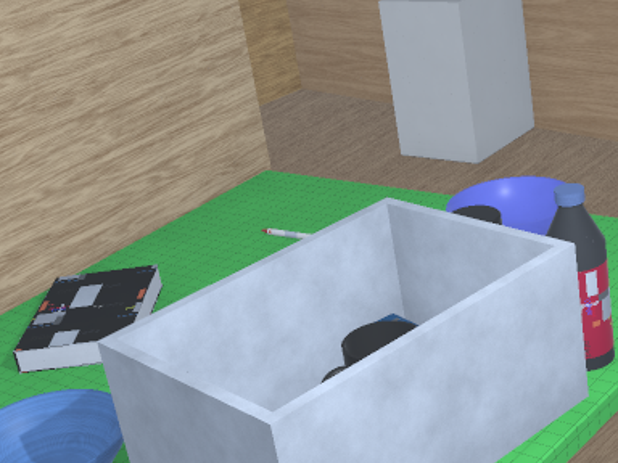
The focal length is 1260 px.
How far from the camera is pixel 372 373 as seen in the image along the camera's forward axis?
1053 millimetres

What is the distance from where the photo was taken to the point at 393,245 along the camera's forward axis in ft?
4.57

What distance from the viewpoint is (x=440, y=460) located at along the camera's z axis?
1.13m

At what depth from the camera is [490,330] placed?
114.2 cm

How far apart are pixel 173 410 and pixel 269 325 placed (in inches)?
8.28

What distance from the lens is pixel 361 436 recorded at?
3.473 ft

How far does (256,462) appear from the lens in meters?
1.03

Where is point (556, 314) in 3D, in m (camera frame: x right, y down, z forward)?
(0.236, 0.079, 1.202)

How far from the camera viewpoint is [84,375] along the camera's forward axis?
149.8 centimetres

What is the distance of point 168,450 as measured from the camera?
3.787ft

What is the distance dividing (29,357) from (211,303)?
1.239 ft

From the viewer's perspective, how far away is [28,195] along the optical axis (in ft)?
5.62

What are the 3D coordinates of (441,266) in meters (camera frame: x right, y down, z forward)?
(0.141, 0.037, 1.343)

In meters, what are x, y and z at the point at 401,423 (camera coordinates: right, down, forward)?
(0.080, 0.166, 1.088)
